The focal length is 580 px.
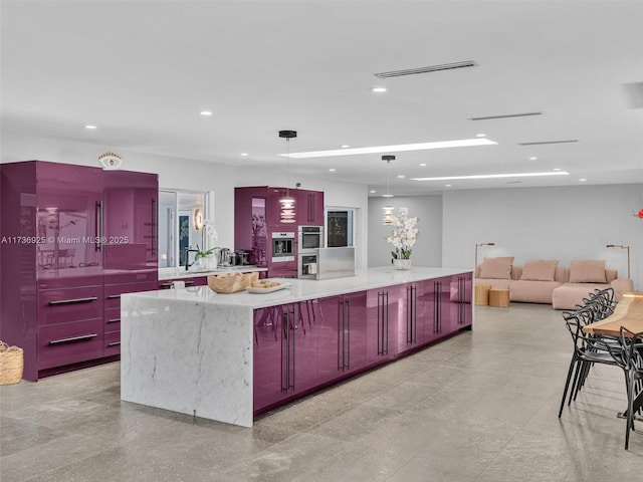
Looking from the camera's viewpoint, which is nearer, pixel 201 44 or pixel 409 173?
pixel 201 44

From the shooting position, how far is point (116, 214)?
21.0ft

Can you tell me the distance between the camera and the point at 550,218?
12.9m

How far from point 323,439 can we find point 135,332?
1.89m

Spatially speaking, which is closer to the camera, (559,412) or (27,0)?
(27,0)

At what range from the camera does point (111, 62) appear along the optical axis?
360cm

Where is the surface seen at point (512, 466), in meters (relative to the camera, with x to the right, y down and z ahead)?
(1.16, 1.37, 3.54)

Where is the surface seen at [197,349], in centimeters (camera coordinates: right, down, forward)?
(-96, 84, 450)

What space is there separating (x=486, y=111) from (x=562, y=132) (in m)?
1.40

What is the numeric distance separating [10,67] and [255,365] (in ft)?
8.47

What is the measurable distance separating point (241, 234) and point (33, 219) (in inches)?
145

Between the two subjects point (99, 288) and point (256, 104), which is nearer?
point (256, 104)

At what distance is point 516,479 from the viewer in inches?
132

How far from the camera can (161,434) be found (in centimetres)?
411

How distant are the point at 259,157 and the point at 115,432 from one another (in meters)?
4.71

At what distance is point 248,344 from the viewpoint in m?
4.26

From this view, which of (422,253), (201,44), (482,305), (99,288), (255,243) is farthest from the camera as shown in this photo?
(422,253)

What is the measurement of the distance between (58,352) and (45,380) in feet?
0.95

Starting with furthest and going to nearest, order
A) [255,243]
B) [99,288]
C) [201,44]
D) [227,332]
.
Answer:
[255,243] > [99,288] > [227,332] > [201,44]

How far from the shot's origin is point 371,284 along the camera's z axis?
5.96 meters

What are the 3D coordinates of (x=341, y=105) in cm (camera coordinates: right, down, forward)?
(16, -111, 479)

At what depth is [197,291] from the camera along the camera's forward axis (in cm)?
512

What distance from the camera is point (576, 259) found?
41.3 ft
